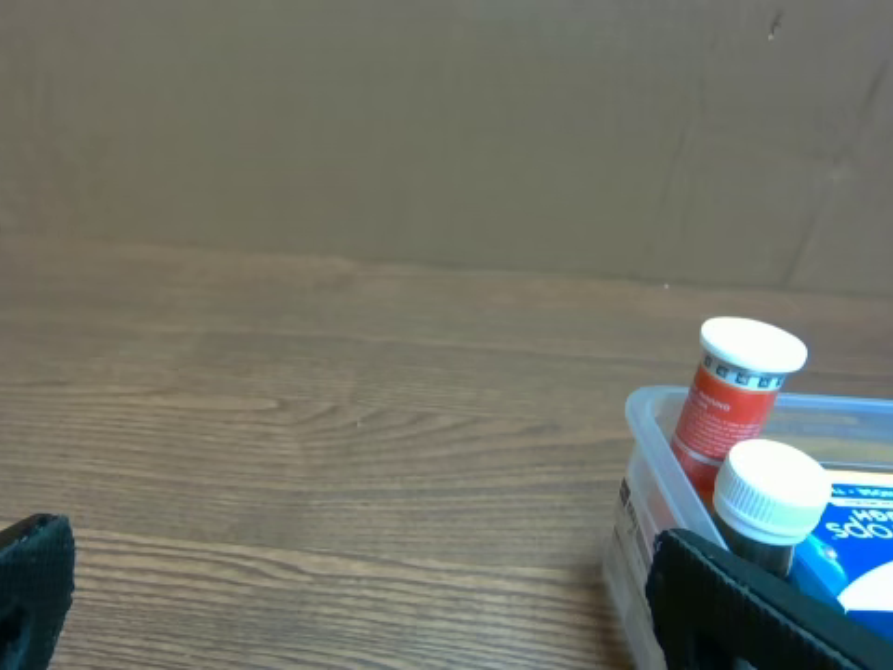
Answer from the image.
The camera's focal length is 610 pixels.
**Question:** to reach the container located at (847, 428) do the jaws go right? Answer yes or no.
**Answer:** Yes.

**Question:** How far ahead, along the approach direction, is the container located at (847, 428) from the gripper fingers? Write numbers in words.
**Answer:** Fifteen centimetres.

